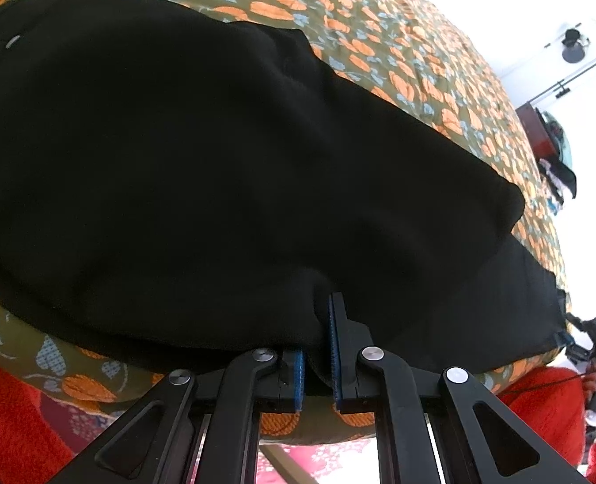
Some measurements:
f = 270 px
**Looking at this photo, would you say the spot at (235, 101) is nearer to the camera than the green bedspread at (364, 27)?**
yes

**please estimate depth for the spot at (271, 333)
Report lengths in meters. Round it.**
0.09 m

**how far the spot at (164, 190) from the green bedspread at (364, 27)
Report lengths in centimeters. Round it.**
41 cm

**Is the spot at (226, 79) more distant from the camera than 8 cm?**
yes

